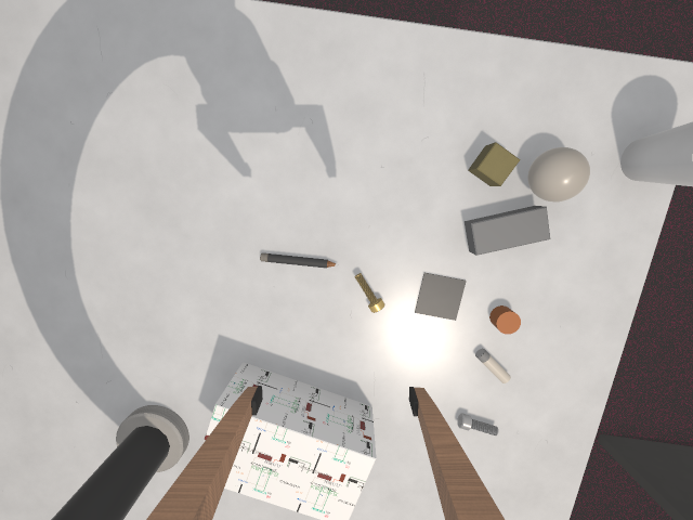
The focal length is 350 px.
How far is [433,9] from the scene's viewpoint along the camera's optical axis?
1195mm

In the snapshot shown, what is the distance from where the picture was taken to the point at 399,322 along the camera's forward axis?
43.7cm

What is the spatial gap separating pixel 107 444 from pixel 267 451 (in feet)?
0.906

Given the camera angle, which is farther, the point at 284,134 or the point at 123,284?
the point at 123,284

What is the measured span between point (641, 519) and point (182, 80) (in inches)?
93.18

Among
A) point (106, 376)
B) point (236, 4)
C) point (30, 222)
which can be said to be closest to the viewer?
point (236, 4)

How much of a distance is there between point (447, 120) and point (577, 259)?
0.227 metres

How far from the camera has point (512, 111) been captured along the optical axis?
1.266 ft

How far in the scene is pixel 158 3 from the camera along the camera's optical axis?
14.70 inches

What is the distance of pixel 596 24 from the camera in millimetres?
1192

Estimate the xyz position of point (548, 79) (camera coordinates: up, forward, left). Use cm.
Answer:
(19.6, 37.9, -22.0)

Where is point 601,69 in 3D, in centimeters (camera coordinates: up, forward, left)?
(20.5, 37.6, -27.6)

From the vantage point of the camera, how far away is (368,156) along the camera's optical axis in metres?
0.399

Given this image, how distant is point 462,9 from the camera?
3.913 feet

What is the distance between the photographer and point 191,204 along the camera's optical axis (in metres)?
0.414

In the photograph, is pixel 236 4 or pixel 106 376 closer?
pixel 236 4

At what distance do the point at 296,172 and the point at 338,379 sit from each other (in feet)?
0.876
